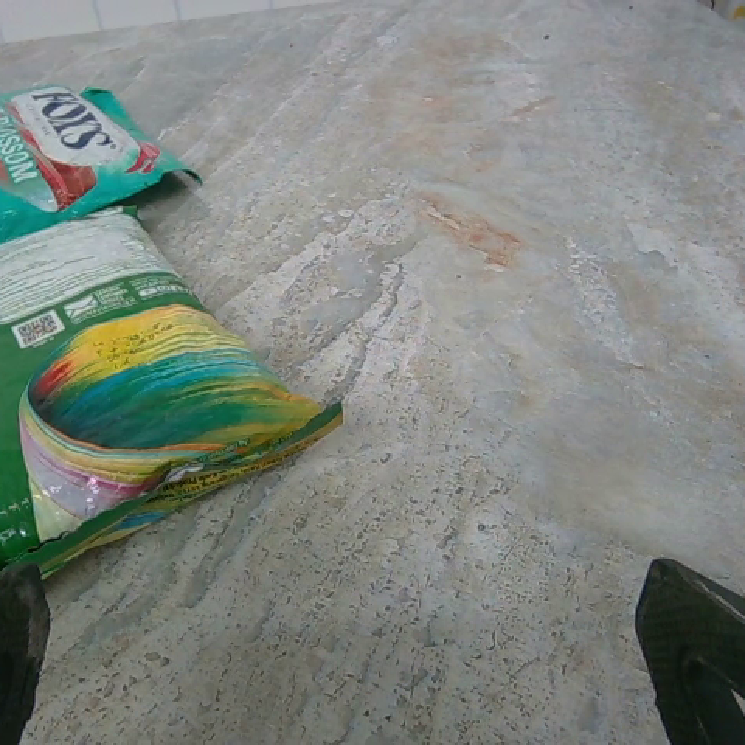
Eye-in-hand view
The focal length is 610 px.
<question>Forward gap along the tool axis between gripper tips and the bag at pixel column 36, row 396, in inches? Number only.</question>
<answer>2.1</answer>
<question>sideways move needed to align with the bag at pixel column 36, row 396, in inches?</question>
<answer>2.8 to the left</answer>
<question>From the gripper's perspective, how far above or below its aim is the bag at pixel column 36, row 396, in inches?</question>
<answer>0.3 up</answer>
